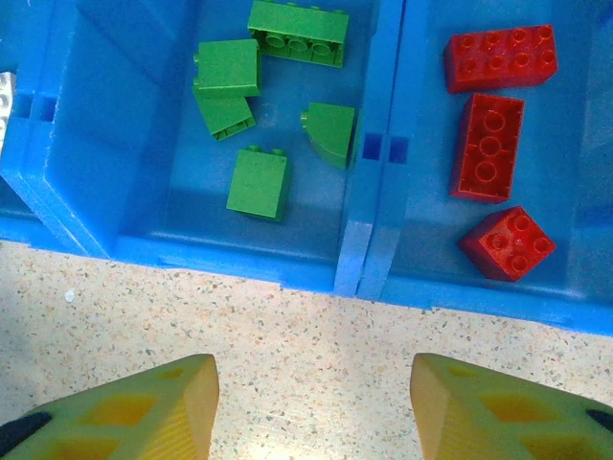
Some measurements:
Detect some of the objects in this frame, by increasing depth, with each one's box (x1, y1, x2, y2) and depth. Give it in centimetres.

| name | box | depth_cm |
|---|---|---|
| blue plastic bin | [0, 0, 403, 296] | 19.8 |
| red toy brick | [458, 206, 556, 282] | 20.9 |
| green toy brick | [226, 146, 290, 221] | 23.1 |
| green toy brick | [301, 103, 355, 169] | 23.2 |
| red toy brick | [444, 25, 557, 93] | 23.4 |
| red toy brick | [450, 93, 524, 203] | 23.5 |
| green toy brick | [248, 0, 349, 67] | 23.6 |
| green toy brick | [194, 39, 261, 99] | 23.9 |
| blue plastic bin | [357, 0, 613, 334] | 24.7 |
| green toy brick | [193, 84, 256, 141] | 25.3 |

